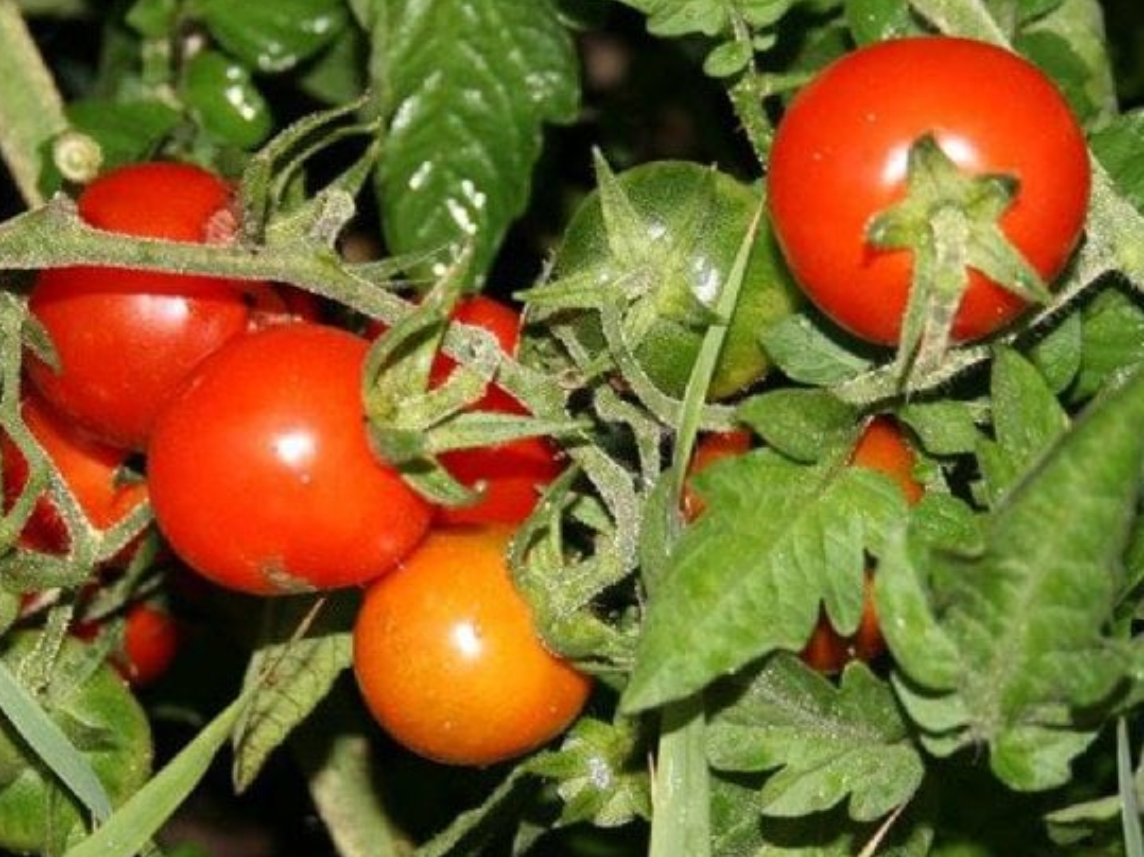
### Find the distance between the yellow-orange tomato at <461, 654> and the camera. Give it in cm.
about 38.8 cm

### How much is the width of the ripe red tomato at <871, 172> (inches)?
about 1.2 in

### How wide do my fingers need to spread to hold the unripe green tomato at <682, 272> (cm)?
about 2.6 cm

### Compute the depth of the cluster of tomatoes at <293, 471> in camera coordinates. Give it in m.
about 0.377 m

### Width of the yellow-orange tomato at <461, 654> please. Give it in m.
about 0.024 m

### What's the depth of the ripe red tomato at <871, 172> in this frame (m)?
about 0.362 m

